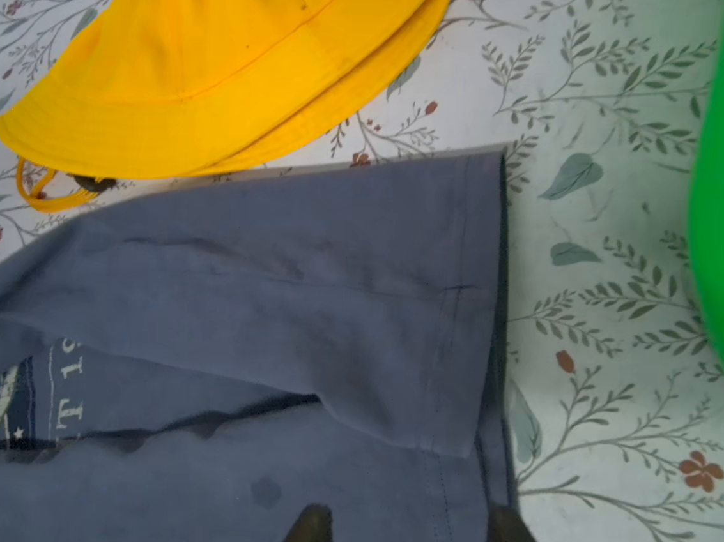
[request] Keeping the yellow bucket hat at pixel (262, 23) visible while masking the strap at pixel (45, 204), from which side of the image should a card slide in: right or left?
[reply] left
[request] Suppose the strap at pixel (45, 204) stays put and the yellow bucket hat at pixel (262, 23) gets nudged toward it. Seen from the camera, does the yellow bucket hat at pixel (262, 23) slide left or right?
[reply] left
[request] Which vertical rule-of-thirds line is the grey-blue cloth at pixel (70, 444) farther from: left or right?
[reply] right
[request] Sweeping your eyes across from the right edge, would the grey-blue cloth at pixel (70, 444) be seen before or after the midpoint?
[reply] after
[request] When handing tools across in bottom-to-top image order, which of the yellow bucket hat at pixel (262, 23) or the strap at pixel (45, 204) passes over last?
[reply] the yellow bucket hat
